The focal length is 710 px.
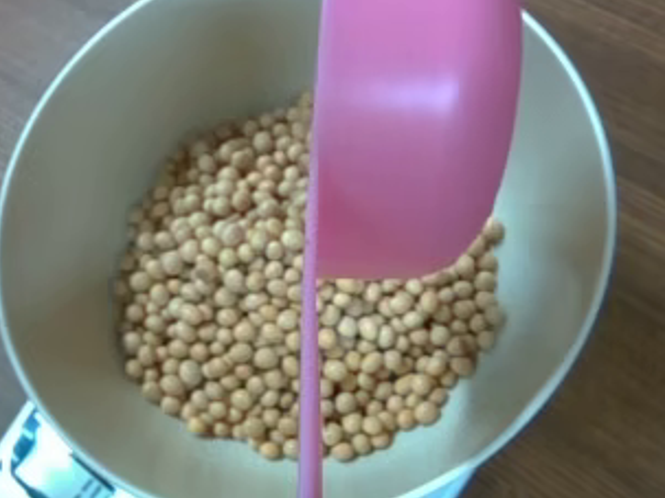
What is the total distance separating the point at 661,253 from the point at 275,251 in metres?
0.149

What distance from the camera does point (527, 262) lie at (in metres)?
0.222

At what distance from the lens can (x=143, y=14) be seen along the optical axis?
0.734ft

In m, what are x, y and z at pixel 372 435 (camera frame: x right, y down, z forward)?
(0.012, 0.058, 0.218)

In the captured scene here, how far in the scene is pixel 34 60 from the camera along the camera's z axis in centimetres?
35.8

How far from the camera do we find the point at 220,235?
0.763ft

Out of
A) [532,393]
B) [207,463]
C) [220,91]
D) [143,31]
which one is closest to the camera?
[532,393]

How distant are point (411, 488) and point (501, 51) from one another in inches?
3.82

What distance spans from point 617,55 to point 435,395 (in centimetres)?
17.5

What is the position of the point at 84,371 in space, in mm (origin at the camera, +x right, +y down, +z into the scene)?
(-74, 37, 209)

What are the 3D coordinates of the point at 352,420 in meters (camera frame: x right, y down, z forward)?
(0.006, 0.054, 0.220)

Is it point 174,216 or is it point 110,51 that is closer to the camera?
point 110,51

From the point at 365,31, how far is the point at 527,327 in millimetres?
120

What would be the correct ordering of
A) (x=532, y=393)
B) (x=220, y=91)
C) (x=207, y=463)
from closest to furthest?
(x=532, y=393)
(x=207, y=463)
(x=220, y=91)

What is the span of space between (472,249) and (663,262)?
86 mm

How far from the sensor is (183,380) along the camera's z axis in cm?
22.5

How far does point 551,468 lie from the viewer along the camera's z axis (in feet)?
0.822

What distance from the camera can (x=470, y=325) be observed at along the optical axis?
0.752 ft

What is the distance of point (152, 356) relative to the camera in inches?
8.94

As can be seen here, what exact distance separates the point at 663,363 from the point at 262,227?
153mm

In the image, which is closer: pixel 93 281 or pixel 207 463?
pixel 207 463

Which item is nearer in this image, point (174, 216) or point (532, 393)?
point (532, 393)

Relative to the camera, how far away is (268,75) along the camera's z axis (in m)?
0.254
